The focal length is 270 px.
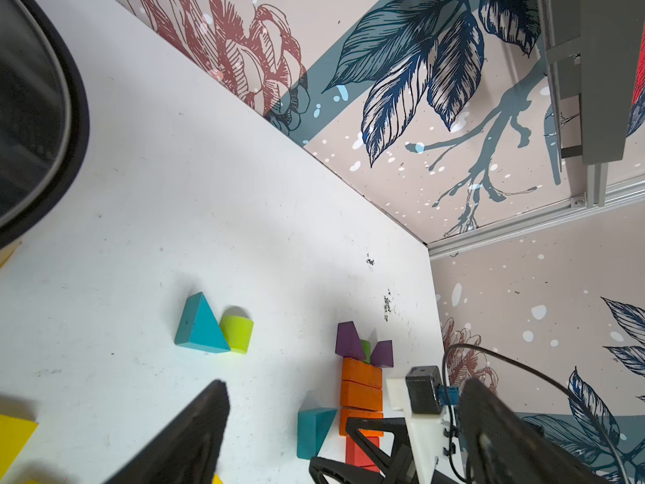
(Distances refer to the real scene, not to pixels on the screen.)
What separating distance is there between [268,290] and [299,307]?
0.179ft

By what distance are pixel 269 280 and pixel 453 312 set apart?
64.2 cm

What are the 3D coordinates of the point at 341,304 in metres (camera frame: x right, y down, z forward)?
(0.033, 0.094, 0.443)

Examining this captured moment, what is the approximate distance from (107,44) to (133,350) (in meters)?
0.277

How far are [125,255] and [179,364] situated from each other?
100 mm

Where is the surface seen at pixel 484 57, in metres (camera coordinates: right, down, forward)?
(0.239, -0.253, 0.376)

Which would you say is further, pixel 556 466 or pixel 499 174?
pixel 499 174

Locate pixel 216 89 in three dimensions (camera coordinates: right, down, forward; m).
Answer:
(-0.141, -0.192, 0.374)

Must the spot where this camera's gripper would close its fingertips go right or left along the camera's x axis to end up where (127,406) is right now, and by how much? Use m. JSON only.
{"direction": "left", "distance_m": 0.155}

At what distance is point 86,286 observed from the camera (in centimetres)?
22.3

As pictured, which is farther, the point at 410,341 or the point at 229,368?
the point at 410,341

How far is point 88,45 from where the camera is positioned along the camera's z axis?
10.68 inches

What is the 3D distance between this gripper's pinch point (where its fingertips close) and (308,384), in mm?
280

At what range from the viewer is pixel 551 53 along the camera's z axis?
0.688 feet

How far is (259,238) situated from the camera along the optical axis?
0.356 m

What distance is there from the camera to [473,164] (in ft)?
1.841

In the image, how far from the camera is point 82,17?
274mm

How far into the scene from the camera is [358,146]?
20.52 inches

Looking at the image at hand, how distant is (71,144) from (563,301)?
846 mm

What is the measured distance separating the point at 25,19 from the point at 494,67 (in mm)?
496

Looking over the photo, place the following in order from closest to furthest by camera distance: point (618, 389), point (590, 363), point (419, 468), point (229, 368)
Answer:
point (419, 468) → point (229, 368) → point (618, 389) → point (590, 363)

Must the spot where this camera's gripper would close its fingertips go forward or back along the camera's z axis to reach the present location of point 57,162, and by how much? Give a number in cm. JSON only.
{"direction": "forward", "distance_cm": 3.3}

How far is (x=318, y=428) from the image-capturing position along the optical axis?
12.08 inches

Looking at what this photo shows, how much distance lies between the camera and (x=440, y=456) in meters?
0.241

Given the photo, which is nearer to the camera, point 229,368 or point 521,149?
point 229,368

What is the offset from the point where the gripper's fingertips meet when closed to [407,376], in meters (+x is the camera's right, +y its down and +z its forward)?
(0.070, 0.066, 0.148)

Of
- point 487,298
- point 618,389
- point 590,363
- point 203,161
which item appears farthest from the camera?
point 487,298
